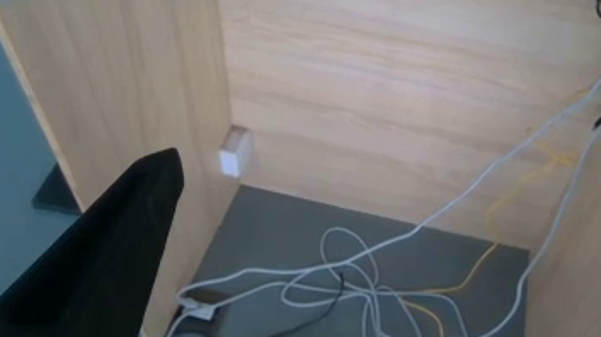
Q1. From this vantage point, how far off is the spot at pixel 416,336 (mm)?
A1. ~1194 mm.

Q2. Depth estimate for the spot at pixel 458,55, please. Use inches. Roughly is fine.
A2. ~40 in.

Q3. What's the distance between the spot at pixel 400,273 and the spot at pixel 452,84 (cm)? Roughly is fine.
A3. ~46 cm.

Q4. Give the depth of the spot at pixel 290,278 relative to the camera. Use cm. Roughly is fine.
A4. ~129 cm.

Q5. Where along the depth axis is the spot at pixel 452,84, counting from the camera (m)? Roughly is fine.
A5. ~1.05 m.

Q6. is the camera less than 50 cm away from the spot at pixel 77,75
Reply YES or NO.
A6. NO.

